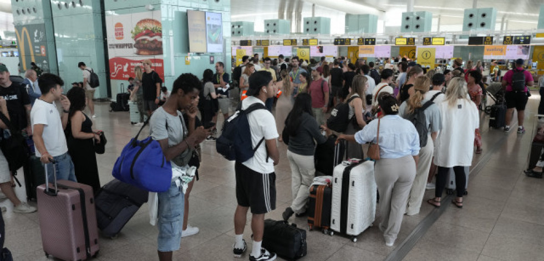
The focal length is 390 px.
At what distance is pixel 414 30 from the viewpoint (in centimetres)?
1661

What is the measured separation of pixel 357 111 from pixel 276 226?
1.95 m

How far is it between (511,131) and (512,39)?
5.95 meters

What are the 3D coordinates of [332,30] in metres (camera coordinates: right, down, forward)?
(6.15, -10.22, 39.56)

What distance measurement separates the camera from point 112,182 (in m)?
4.02

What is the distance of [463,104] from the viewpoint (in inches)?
180

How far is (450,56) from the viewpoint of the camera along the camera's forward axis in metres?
15.2

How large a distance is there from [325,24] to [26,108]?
1759 centimetres

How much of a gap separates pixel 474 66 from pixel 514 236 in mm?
13656

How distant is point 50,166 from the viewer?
3.97 meters

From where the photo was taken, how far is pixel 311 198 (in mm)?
4086

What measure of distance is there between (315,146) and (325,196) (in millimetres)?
729

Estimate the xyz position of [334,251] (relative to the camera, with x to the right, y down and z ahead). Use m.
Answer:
(0.59, 1.16, 3.72)

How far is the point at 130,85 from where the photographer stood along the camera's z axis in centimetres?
1142

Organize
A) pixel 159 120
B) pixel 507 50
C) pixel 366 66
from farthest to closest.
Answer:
pixel 507 50 → pixel 366 66 → pixel 159 120

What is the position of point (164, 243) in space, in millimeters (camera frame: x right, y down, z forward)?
(-838, 886, 3043)

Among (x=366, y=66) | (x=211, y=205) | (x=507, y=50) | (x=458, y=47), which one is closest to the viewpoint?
(x=211, y=205)

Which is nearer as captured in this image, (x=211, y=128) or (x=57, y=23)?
(x=211, y=128)

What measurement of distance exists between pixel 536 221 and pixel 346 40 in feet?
48.3

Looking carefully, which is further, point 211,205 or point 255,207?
point 211,205

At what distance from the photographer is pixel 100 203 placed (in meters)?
3.87

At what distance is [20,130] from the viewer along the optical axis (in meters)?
4.69

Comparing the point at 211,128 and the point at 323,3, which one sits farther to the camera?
the point at 323,3
